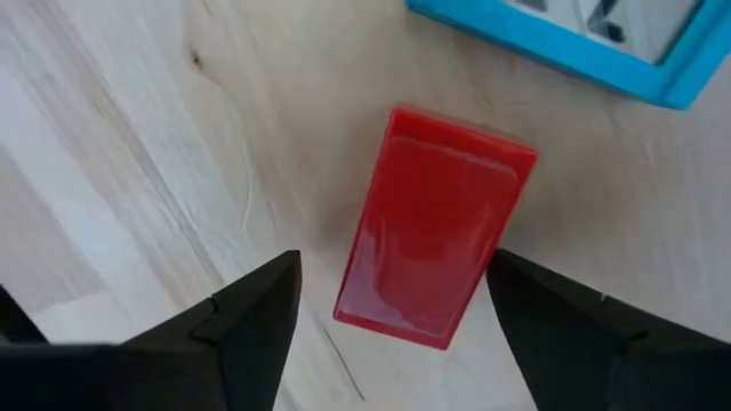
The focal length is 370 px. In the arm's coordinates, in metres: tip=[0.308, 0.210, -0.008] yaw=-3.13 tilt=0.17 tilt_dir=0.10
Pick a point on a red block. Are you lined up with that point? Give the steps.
Red block: pixel (436, 225)
Going straight down, the gripper lands at: (399, 266)
Gap right in the image ≈ 0.009 m
Gap up in the image ≈ 0.020 m
Image right, in the arm's axes = (cos(yaw), sin(yaw)) = (cos(-3.13), sin(-3.13)) = (-1.000, -0.012)
Image up, in the arm's axes = (-sin(yaw), cos(yaw)) = (0.012, -1.000)
Move = gap right · image right + gap up · image up = 0.009 · (-1.000, -0.012) + 0.020 · (0.012, -1.000) = (-0.009, -0.020) m
Target = tip + move = (0.308, 0.210) + (-0.009, -0.020) = (0.299, 0.190) m
Length of the move = √((-0.009)² + (-0.020)²) = 0.022 m
Lined up (within 0.02 m)? 0.022 ≥ 0.02, so no
